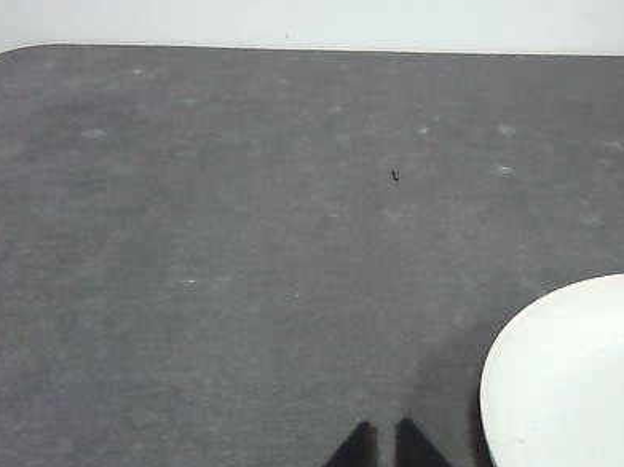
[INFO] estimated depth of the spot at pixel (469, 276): 373 mm.
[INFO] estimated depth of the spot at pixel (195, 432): 282 mm.
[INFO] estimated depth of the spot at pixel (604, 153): 504 mm.
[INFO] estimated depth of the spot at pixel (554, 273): 376 mm.
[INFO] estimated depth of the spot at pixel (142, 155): 502 mm.
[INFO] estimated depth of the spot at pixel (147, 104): 585 mm.
